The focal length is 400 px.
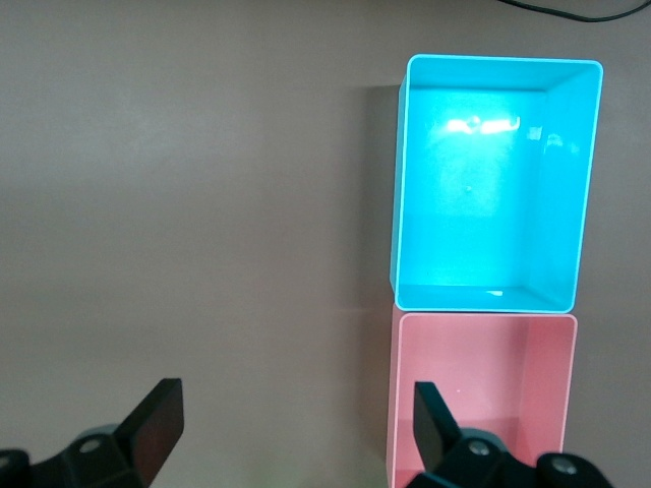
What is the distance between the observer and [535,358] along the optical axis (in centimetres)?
61.0

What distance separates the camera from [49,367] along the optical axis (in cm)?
62.3

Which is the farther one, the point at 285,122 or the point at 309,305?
the point at 309,305

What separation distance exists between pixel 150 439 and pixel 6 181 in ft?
2.116

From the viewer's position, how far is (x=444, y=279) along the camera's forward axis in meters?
0.612

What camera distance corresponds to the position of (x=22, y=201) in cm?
58.6

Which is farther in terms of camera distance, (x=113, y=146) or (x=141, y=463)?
(x=113, y=146)

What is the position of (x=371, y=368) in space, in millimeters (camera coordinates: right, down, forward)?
(70, 198, 632)

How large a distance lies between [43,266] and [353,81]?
1.796 feet

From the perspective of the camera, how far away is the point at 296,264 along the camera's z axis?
606mm

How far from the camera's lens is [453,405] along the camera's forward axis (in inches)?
25.26

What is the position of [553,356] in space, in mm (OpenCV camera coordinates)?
(327, 160, 565)

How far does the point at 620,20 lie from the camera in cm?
55.9

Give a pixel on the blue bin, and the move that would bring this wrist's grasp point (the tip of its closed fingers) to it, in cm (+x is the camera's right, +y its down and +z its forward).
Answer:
[399,184], offset (10.5, -14.1, 35.9)

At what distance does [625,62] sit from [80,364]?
0.946 m

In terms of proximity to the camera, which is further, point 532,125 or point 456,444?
point 532,125

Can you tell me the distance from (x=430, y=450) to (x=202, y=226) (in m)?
0.529

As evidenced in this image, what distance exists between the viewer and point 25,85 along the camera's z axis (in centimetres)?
56.3
